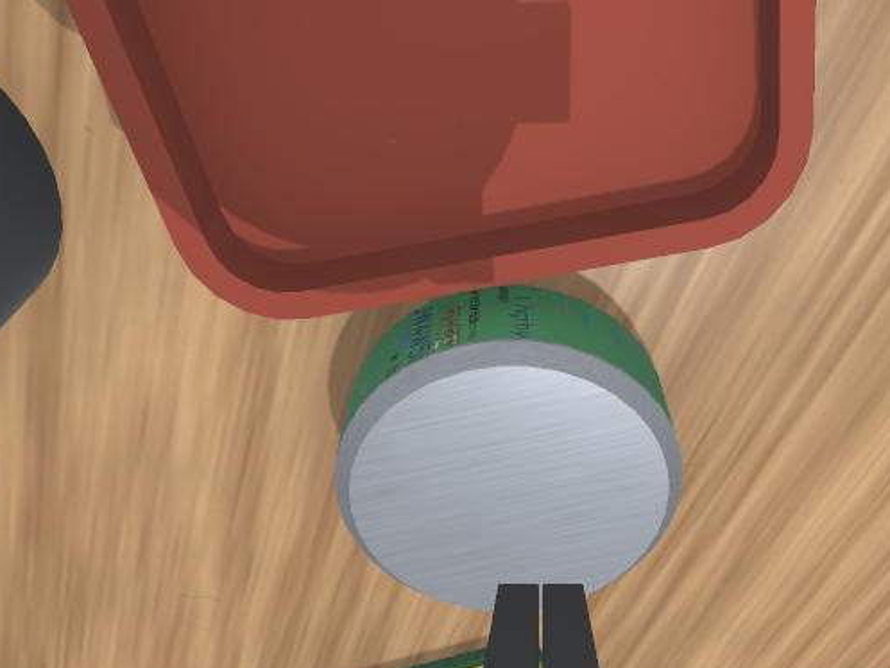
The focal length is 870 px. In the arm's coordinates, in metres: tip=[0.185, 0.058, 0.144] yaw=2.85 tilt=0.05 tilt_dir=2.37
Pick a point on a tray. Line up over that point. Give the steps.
Tray: pixel (450, 135)
Spot straight below the gripper: (525, 375)
Error right in the picture ≈ -0.015 m
Error up in the picture ≈ 0.043 m
Picture right, in the arm's axes = (cos(yaw), sin(yaw)) = (cos(2.85), sin(2.85)) = (-0.958, 0.287)
Picture up, in the arm's axes = (-sin(yaw), cos(yaw)) = (-0.287, -0.958)
Move = error right × picture right + error up × picture up = -0.015 × (-0.958, 0.287) + 0.043 × (-0.287, -0.958) = (0.002, -0.045) m
New position = tip + move = (0.185, 0.058) + (0.002, -0.045) = (0.187, 0.013) m
Length of the move = √(0.002² + (-0.045)²) = 0.045 m
Lined up already (within 0.02 m)? 0.045 ≥ 0.02, so no
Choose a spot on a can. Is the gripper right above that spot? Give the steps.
Can: pixel (507, 446)
Spot straight below the gripper: (525, 375)
Error right in the picture ≈ -0.004 m
Error up in the picture ≈ -0.019 m
Picture right, in the arm's axes = (cos(yaw), sin(yaw)) = (cos(2.85), sin(2.85)) = (-0.958, 0.287)
Picture up, in the arm's axes = (-sin(yaw), cos(yaw)) = (-0.287, -0.958)
Move = error right × picture right + error up × picture up = -0.004 × (-0.958, 0.287) + (-0.019) × (-0.287, -0.958) = (0.009, 0.017) m
New position = tip + move = (0.185, 0.058) + (0.009, 0.017) = (0.194, 0.075) m
Length of the move = √(0.009² + 0.017²) = 0.019 m
Lined up (within 0.02 m)? 0.019 < 0.02, so yes
